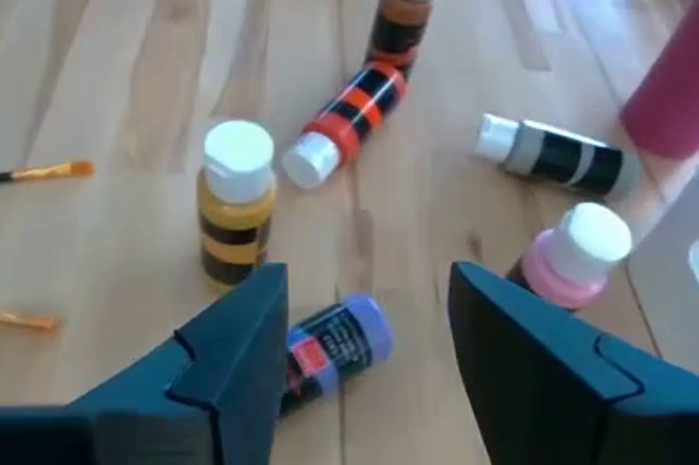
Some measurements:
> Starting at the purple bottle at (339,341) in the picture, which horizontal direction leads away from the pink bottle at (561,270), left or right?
left
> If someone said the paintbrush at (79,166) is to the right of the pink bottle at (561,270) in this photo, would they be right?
no
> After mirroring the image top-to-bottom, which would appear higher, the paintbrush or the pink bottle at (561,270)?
the pink bottle
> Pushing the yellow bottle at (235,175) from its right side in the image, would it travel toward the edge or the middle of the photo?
the edge
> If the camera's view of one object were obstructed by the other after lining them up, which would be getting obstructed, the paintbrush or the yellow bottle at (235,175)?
the paintbrush
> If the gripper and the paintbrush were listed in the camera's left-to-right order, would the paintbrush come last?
no
